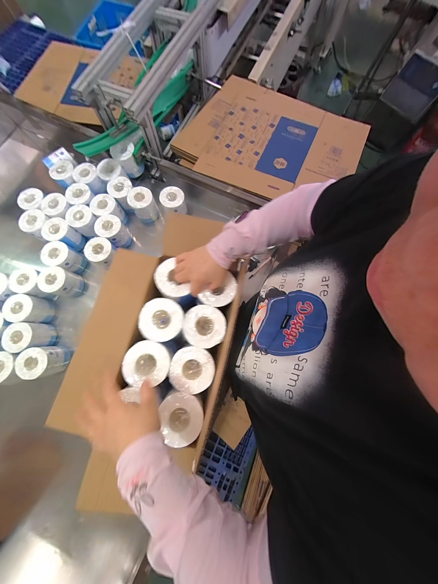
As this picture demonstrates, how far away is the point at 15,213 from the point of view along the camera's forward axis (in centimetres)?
108.1

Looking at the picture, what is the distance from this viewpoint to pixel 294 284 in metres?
0.277

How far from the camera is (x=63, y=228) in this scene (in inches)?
29.20

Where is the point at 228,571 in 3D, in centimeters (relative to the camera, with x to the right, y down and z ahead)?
(1.0, 28.8, 19.9)

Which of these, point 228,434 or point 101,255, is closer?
point 101,255

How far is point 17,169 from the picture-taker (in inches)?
42.20

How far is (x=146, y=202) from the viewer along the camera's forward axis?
774mm

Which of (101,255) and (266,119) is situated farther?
(266,119)

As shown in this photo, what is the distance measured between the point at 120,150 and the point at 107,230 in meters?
0.372

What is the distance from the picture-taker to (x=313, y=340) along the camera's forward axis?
218 millimetres

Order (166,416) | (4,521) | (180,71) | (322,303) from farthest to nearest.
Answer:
(180,71)
(4,521)
(166,416)
(322,303)

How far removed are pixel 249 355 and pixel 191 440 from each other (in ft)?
0.856

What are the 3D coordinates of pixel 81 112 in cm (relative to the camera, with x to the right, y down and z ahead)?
(-76.9, -100.3, 108.0)

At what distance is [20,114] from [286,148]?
1.236m

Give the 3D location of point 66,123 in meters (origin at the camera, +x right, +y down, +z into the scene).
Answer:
(-0.637, -0.705, 0.809)

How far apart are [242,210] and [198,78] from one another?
30.30 inches

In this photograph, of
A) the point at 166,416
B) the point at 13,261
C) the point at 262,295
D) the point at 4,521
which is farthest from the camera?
the point at 13,261

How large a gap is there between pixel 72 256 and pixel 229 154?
74.9 cm

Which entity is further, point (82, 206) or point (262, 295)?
point (82, 206)

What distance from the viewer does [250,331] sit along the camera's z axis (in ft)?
0.975

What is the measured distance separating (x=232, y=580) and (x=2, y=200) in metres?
1.653

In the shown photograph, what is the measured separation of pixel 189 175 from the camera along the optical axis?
0.763 metres

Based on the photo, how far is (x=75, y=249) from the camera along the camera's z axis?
2.647 ft
